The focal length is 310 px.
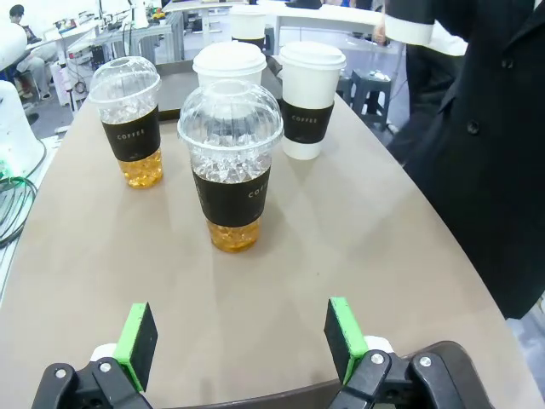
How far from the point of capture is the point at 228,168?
9.75 inches

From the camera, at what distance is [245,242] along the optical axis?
0.335 meters

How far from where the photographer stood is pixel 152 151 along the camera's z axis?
1.231 feet

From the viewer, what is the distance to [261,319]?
28.7 centimetres

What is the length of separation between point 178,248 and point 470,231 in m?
0.401

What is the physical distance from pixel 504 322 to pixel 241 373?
0.997 ft

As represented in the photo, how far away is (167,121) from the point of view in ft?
1.788

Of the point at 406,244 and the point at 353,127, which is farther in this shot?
the point at 353,127

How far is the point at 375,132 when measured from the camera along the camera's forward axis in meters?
2.269

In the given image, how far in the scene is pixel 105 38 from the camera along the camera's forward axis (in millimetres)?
1803

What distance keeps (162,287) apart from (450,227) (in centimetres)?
40.8

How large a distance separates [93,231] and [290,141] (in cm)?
30.7

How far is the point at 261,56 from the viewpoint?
341 millimetres

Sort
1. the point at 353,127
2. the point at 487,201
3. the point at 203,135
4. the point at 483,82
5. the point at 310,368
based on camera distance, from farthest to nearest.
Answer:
1. the point at 353,127
2. the point at 487,201
3. the point at 483,82
4. the point at 310,368
5. the point at 203,135

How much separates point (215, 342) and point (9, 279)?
0.940ft

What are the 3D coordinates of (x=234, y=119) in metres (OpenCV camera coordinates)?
(-0.029, -0.070, 0.225)

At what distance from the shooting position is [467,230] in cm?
39.3

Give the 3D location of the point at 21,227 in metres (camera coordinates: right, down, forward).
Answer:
(-0.549, 0.034, 0.515)

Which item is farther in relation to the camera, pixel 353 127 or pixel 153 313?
pixel 353 127

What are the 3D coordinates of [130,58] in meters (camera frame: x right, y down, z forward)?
(-0.169, -0.183, 0.309)

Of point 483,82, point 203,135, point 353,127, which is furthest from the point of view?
point 353,127
